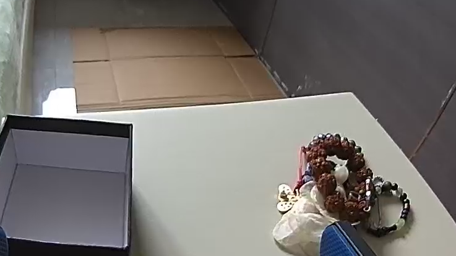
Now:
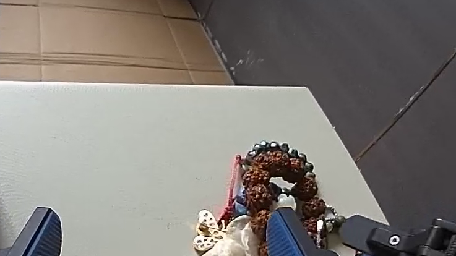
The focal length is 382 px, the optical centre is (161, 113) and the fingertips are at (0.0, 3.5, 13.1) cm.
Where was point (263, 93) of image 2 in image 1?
[314, 100]
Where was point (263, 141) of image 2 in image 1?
[320, 134]
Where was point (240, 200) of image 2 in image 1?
[307, 174]
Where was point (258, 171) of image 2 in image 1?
[316, 149]
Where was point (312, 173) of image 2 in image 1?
[360, 153]
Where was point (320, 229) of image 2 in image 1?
[370, 191]
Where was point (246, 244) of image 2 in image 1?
[315, 199]
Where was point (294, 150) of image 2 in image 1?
[345, 138]
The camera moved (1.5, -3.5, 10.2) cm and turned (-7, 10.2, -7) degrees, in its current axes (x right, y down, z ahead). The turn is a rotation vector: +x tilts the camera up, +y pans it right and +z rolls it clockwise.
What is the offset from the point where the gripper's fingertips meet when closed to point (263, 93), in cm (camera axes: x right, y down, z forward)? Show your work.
Same point in image 1: (314, 100)
Lens distortion: small
Without the rotation = (314, 100) rotated by (7, -10.2, 7) degrees = (244, 69)
Parallax in y = 69 - 93 = -24 px
Pixels from centre = 69 - 113 = -44 px
Depth = (focal length × move down - pixels from centre × move ahead) / parallax = (382 × (-3.5) - (-44) × 10.2) / (-24) = (-1337 - (-448.8)) / (-24) = -888.2 / (-24) = 37.0 cm
Right of the camera ≈ 10.1 cm
Down from the camera ≈ -2.0 cm
From the fingertips = (right, down, depth) - fingertips = (10.1, -2.0, 37.0) - (0.0, 3.5, 13.1) = (10.1, -5.5, 23.9) cm
Between the fingers? no
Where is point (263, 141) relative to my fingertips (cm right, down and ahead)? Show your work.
Same point in image 1: (320, 134)
Lens distortion: large, but it has little effect on this depth
Without the rotation = (320, 134) rotated by (7, -10.2, 7) degrees = (244, 102)
Parallax in y = 102 - 141 = -39 px
Pixels from centre = 102 - 113 = -11 px
Depth = (focal length × move down - pixels from centre × move ahead) / parallax = (382 × (-3.5) - (-11) × 10.2) / (-39) = (-1337 - (-112.2)) / (-39) = -1224.8 / (-39) = 31.4 cm
Right of the camera ≈ 8.6 cm
Down from the camera ≈ 2.3 cm
From the fingertips = (right, down, depth) - fingertips = (8.6, 2.3, 31.4) - (0.0, 3.5, 13.1) = (8.6, -1.2, 18.3) cm
Between the fingers? no
